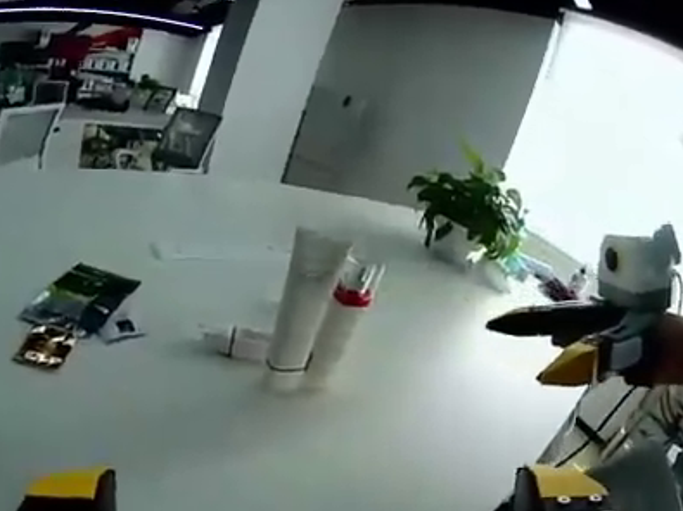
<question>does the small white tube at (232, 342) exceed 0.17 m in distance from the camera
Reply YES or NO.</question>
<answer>YES</answer>
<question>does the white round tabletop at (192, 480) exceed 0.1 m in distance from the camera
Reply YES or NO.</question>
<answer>YES</answer>
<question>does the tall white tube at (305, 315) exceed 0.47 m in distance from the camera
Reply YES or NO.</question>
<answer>NO</answer>
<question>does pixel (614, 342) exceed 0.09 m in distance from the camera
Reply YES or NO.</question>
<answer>YES</answer>
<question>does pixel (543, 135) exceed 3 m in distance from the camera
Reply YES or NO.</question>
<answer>NO</answer>
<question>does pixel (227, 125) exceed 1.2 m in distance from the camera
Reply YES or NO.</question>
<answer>YES</answer>
